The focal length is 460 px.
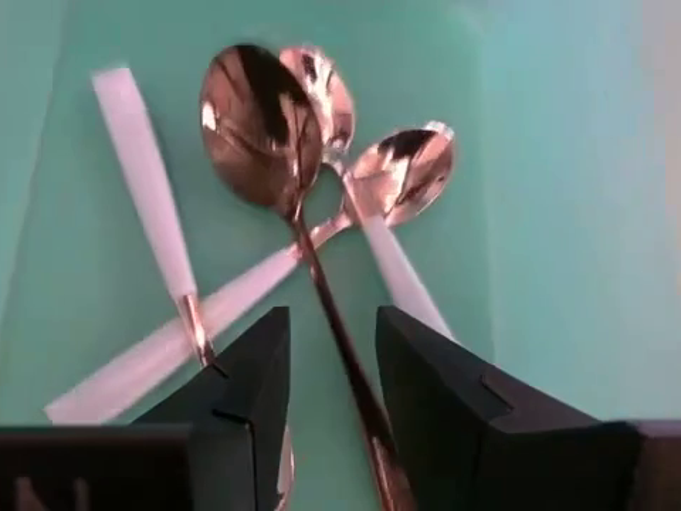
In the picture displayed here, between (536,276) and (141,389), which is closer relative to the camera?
(141,389)

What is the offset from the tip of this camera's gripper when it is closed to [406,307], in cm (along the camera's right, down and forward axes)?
(2.1, -0.1, 4.7)

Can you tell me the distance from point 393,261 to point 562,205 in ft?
0.24

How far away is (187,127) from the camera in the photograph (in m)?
0.17

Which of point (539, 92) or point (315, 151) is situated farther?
point (539, 92)

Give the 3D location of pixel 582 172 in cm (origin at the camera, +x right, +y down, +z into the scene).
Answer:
(9.3, -3.2, 18.7)

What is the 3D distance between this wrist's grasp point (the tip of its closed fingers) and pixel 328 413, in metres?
0.05

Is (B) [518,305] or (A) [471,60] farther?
(A) [471,60]

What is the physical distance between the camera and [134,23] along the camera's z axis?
0.18 metres

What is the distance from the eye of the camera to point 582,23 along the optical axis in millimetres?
205

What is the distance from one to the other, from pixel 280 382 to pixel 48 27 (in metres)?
0.18

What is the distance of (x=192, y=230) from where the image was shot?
0.519ft

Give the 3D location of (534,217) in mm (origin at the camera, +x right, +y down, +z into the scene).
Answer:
(72, -14, 179)

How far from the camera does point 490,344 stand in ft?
0.54

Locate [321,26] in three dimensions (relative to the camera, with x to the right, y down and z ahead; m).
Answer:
(-0.008, -0.093, 0.187)

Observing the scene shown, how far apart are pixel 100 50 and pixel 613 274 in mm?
212

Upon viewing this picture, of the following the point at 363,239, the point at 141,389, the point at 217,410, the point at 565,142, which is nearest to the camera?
the point at 217,410

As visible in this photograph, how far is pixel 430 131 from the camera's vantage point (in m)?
0.16

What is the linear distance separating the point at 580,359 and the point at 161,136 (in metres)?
0.17

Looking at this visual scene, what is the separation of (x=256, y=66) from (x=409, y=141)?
57 millimetres

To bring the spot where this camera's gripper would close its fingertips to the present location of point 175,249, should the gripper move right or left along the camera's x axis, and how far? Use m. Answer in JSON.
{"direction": "left", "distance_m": 0.056}

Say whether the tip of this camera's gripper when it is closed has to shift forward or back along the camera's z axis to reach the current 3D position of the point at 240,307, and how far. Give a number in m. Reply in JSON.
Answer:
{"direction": "forward", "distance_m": 0.041}

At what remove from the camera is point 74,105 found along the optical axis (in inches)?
6.50

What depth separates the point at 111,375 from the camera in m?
0.14

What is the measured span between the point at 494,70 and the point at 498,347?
0.11 m

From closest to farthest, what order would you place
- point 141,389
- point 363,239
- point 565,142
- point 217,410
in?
point 217,410 → point 141,389 → point 363,239 → point 565,142

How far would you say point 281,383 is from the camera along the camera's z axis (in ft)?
0.28
